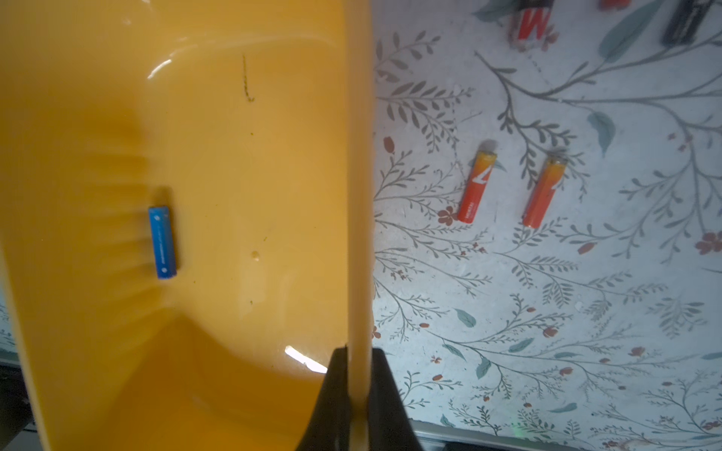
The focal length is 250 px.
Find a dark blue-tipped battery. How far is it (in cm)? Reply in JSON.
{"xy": [159, 213], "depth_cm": 14.9}
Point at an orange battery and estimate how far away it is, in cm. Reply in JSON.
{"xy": [485, 158], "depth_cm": 15.1}
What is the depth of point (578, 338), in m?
0.222
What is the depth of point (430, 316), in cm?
22.1
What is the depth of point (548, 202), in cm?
16.0
